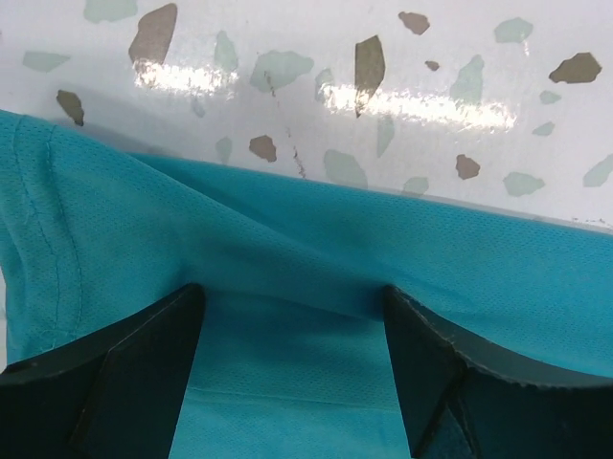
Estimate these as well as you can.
depth reading for pixel 397,25 - 12.8 cm.
depth reading for pixel 283,170 - 14.0 cm.
depth reading for pixel 351,349 - 15.5 cm.
depth reading for pixel 178,237 - 13.6 cm.
depth reading for pixel 226,319 - 15.1 cm.
depth reading for pixel 408,30 - 12.9 cm.
